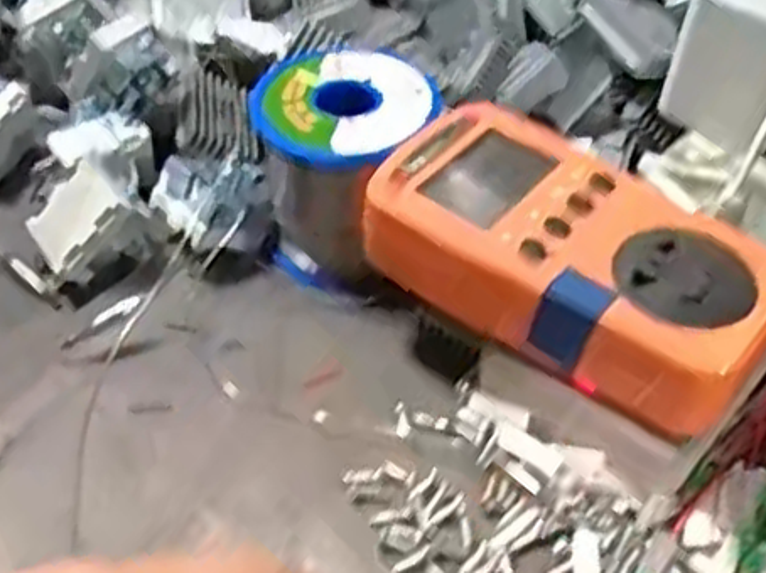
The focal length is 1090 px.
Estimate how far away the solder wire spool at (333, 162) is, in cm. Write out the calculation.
Edge pixels: (351, 48), (351, 285)
Physical span: about 8.8 cm
Apparent span = 285 - 48 = 237 px
Distance = focal length * physical span / apparent span = 1090 * 8.8 / 237 = 40.5 cm
